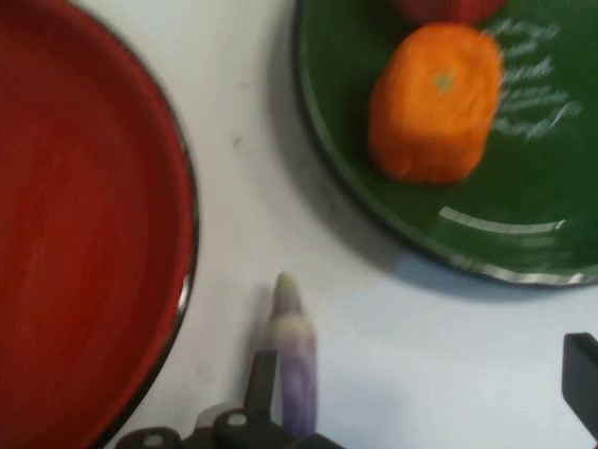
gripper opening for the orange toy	0.054 metres
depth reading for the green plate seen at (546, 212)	0.311 metres
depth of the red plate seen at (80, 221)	0.292 metres
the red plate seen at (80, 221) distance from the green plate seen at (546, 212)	0.219 metres
